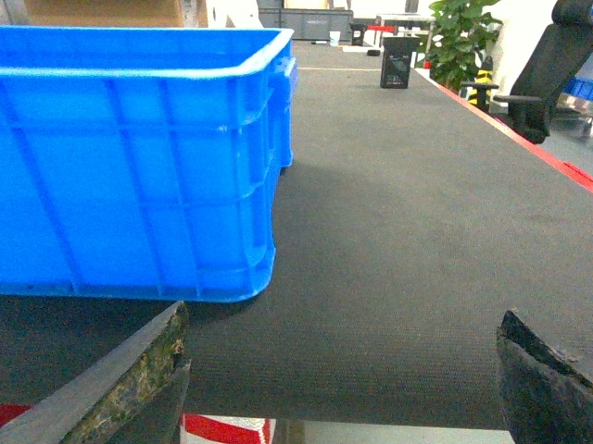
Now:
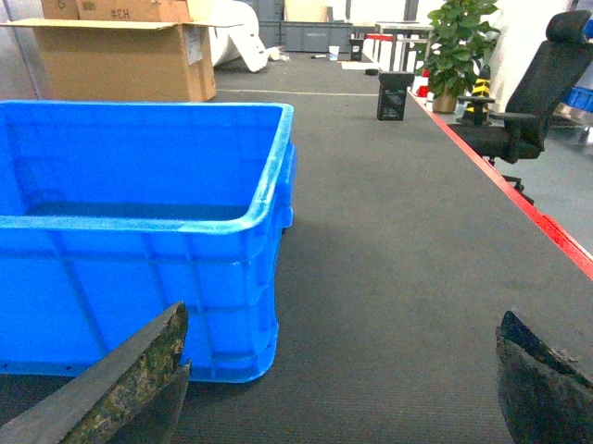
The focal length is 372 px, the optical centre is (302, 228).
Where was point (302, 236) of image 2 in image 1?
[302, 177]
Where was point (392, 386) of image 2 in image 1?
[408, 308]
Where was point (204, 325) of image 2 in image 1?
[186, 222]
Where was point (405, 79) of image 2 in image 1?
[410, 43]
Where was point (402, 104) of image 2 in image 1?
[407, 72]
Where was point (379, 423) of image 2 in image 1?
[394, 344]
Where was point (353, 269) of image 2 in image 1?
[359, 205]
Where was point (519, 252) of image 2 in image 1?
[541, 192]
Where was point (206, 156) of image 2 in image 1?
hidden
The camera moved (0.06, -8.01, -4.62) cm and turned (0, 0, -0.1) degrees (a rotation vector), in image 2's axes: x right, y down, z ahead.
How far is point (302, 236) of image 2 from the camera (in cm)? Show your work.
Same point in image 1: (302, 177)
Lens distortion: small
Corrected for the turn = (302, 177) rotated by (0, 0, 0.1) degrees = (302, 177)
Parallax in y = 177 - 236 = -59 px
Pixels from centre = 177 - 228 = -51 px
Depth = (focal length × move down - pixels from centre × move ahead) / parallax = (372 × (-8.01) - (-51) × (-4.62)) / (-59) = (-2979.72 - 235.62) / (-59) = -3215.34 / (-59) = 54.5 cm
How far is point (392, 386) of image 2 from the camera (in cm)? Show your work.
Same point in image 1: (408, 308)
Lens distortion: small
Corrected for the turn = (408, 308) rotated by (0, 0, 0.1) degrees = (408, 308)
Parallax in y = 308 - 386 = -78 px
Pixels from centre = 308 - 228 = 80 px
Depth = (focal length × move down - pixels from centre × move ahead) / parallax = (372 × (-8.01) - 80 × (-4.62)) / (-78) = (-2979.72 - (-369.6)) / (-78) = -2610.12 / (-78) = 33.5 cm
